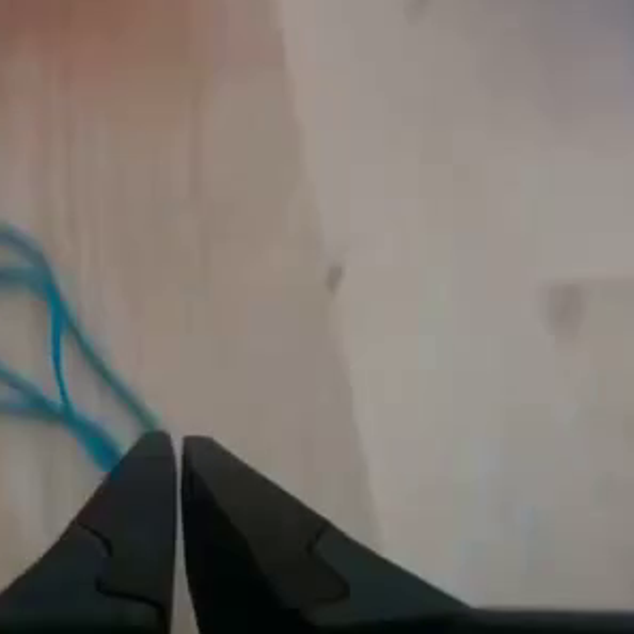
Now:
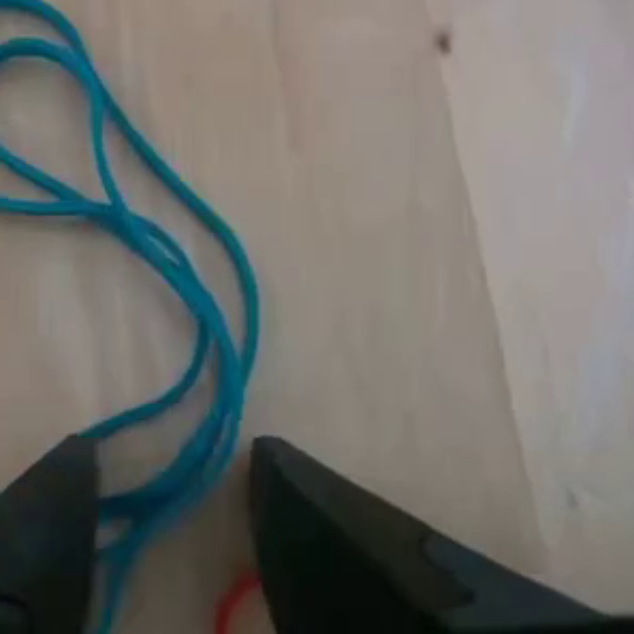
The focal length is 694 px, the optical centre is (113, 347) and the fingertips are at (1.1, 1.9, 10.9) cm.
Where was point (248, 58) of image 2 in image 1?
[179, 289]
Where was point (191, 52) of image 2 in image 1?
[133, 283]
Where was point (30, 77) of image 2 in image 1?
[6, 299]
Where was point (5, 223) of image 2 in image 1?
out of view
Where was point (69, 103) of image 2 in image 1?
[34, 320]
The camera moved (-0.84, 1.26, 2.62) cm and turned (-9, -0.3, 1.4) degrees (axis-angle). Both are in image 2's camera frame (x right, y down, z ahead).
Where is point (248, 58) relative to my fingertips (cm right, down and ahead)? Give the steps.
Same point in image 1: (179, 289)
Lens distortion: small
Without the rotation = (179, 289) rotated by (9, 0.3, -1.4) degrees = (182, 175)
Disparity in y = 175 - 58 = 117 px
Pixels from centre = 175 - 347 = -172 px
Depth = (focal length × move down - pixels from centre × move ahead) / disparity = (694 × 1.26 - (-172) × 2.62) / 117 = (874.44 - (-450.64)) / 117 = 1325.08 / 117 = 11.3 cm
Right of the camera = (x - centre x) × depth / focal length = (248 - 113) × 11.3 / 694 = 2.2 cm
Down from the camera = (y - centre y) × depth / focal length = (58 - 347) × 11.3 / 694 = -4.7 cm
Offset = (right, down, depth) - fingertips = (2.2, -4.7, 11.3) - (1.1, 1.9, 10.9) = (1.1, -6.6, 0.4) cm
If I closed now, would that point be between the fingertips? no
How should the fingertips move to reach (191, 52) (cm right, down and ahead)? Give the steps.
Same point in image 1: (133, 283)
Lens distortion: small
Without the rotation = (133, 283) rotated by (9, 0.3, -1.4) degrees = (134, 170)
Disparity in y = 170 - 52 = 118 px
Pixels from centre = 170 - 347 = -177 px
Depth = (focal length × move down - pixels from centre × move ahead) / disparity = (694 × 1.26 - (-177) × 2.62) / 118 = (874.44 - (-463.74)) / 118 = 1338.18 / 118 = 11.3 cm
Right of the camera = (x - centre x) × depth / focal length = (191 - 113) × 11.3 / 694 = 1.3 cm
Down from the camera = (y - centre y) × depth / focal length = (52 - 347) × 11.3 / 694 = -4.8 cm
Offset = (right, down, depth) - fingertips = (1.3, -4.8, 11.3) - (1.1, 1.9, 10.9) = (0.2, -6.7, 0.4) cm
If I closed now, would that point be between the fingertips? no
